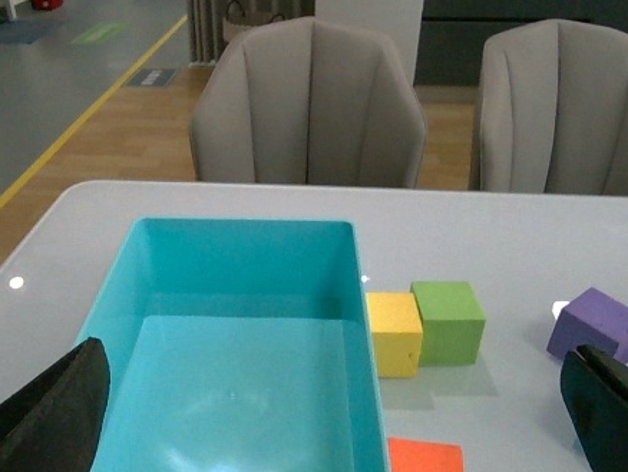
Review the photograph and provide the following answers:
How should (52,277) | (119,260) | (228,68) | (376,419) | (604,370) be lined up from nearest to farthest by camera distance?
(604,370)
(376,419)
(119,260)
(52,277)
(228,68)

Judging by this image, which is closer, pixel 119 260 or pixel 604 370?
pixel 604 370

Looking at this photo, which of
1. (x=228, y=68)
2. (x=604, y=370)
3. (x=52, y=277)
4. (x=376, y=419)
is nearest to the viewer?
(x=604, y=370)

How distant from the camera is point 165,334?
0.610 metres

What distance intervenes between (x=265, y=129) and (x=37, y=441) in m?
0.951

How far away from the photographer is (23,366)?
563 millimetres

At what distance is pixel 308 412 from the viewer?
52.6 centimetres

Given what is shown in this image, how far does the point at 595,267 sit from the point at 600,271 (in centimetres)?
1.3

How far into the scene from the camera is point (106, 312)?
20.16 inches

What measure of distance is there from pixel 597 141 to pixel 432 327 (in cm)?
66.7

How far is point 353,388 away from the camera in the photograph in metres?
0.519

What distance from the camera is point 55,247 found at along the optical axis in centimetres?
75.9

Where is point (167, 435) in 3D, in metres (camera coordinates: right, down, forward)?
(-0.130, 0.177, 0.498)

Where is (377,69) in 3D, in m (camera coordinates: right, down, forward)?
(0.107, -0.281, 0.977)

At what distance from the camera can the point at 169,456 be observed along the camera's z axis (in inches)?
18.81

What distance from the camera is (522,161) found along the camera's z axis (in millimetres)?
1033

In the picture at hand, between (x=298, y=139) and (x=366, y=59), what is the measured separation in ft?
0.579

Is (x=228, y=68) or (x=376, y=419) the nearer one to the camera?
(x=376, y=419)

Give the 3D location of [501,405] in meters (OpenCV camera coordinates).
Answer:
(0.174, 0.158, 0.542)

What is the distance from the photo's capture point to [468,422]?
0.523m

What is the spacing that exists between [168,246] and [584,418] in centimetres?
56.6

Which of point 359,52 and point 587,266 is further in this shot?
point 359,52

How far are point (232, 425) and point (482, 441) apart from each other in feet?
0.723
